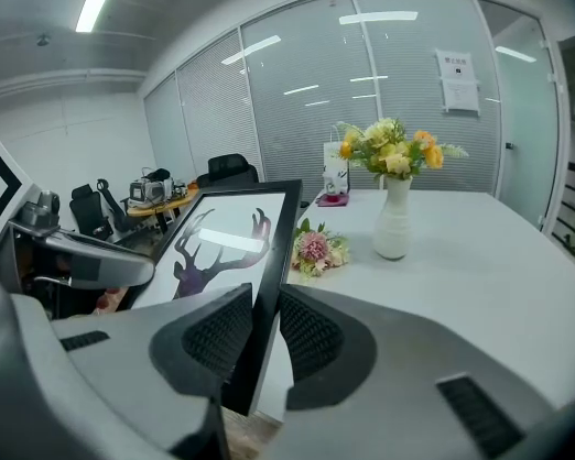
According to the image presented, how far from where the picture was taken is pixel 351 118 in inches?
43.41

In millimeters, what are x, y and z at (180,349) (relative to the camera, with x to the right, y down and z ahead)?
(-36, 44, 46)

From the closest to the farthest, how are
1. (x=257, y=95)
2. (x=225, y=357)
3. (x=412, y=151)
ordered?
(x=225, y=357) → (x=412, y=151) → (x=257, y=95)

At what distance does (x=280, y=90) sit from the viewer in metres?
1.17

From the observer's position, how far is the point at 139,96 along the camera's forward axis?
1.79m

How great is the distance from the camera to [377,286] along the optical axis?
13.55 inches

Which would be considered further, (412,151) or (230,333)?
(412,151)

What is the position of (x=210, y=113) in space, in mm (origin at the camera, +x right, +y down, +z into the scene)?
(-876, -1349, 1527)

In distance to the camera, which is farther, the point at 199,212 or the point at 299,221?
the point at 299,221

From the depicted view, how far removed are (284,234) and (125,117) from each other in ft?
12.57

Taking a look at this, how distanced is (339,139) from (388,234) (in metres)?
1.14

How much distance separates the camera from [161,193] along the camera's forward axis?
1195mm

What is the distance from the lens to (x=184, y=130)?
5.868ft

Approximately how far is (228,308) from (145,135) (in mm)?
3735

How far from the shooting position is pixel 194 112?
159.6 centimetres

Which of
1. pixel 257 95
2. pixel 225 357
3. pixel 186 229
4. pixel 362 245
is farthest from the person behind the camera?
pixel 257 95

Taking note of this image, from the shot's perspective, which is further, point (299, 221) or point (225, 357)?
point (299, 221)

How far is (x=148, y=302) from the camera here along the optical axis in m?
0.11

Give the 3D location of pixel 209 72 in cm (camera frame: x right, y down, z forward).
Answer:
(-84.5, -178.2, 125.6)

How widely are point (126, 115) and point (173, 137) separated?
1.32 metres

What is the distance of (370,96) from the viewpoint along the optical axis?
3.157 ft

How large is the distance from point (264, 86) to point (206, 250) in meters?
1.71

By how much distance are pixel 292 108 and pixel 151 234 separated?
3.02 m
